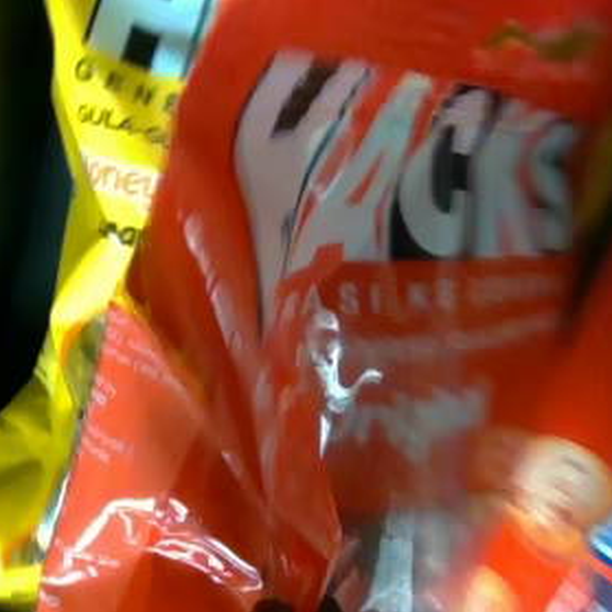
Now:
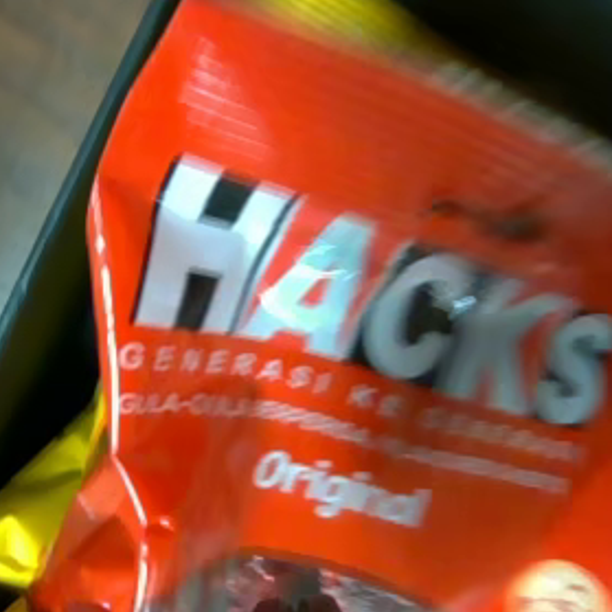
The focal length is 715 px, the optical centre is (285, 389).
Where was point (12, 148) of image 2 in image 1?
out of view
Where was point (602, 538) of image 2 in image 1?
[588, 402]
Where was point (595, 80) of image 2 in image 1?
out of view
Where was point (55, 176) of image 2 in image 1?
out of view
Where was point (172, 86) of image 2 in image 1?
out of view
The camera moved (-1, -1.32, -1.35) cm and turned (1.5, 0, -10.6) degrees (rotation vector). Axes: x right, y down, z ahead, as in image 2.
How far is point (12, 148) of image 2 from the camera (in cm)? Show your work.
Match in image 1: out of view, so can't triangulate
Depth ≈ 18.6 cm
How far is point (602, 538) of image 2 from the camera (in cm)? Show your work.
Match in image 1: (588, 402)
Lens distortion: small
With the camera's turn undone = (588, 402) rotated by (-1.5, 0, 10.6) degrees = (579, 476)
Parallax in y = 476 - 538 = -62 px
Pixels from centre = 476 - 389 = 87 px
Depth = (focal length * move down - pixels from centre * move ahead) / parallax = (715 * (-1.32) - 87 * (-1.35)) / (-62) = (-943.8 - (-117.45)) / (-62) = -826.35 / (-62) = 13.3 cm
